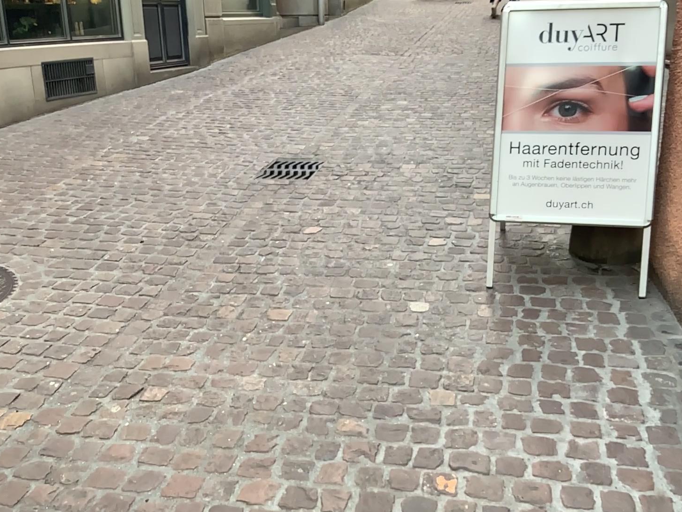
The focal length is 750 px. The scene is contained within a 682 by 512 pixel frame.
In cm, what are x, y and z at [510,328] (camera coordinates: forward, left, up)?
(282, -64, -27)

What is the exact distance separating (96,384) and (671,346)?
6.66ft

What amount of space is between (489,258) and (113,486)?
1977 mm

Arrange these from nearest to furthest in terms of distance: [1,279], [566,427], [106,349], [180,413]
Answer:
[566,427] → [180,413] → [106,349] → [1,279]

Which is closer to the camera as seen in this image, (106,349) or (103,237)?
(106,349)

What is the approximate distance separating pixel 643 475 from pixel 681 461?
0.14 meters

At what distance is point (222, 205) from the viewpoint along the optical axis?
4344mm

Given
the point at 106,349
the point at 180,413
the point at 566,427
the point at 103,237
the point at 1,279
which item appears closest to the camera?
the point at 566,427

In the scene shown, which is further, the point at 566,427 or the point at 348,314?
the point at 348,314

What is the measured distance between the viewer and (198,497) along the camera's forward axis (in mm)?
2069

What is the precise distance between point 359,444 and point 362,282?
1.13m

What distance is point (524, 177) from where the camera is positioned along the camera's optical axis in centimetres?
309

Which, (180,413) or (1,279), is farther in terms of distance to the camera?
(1,279)

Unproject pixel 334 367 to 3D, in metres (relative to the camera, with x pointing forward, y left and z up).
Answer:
(2.64, 0.02, -0.39)

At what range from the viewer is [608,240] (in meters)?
3.35

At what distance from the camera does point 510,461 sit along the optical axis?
2.12 meters

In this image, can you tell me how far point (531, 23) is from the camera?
3.02 metres

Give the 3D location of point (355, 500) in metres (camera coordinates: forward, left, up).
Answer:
(2.01, -0.04, -0.65)

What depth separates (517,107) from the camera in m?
3.07

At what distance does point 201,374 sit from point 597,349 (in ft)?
4.61

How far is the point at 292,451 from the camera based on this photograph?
2.22 meters

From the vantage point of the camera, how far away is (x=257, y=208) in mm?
4270

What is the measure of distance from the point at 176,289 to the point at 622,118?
6.55 ft
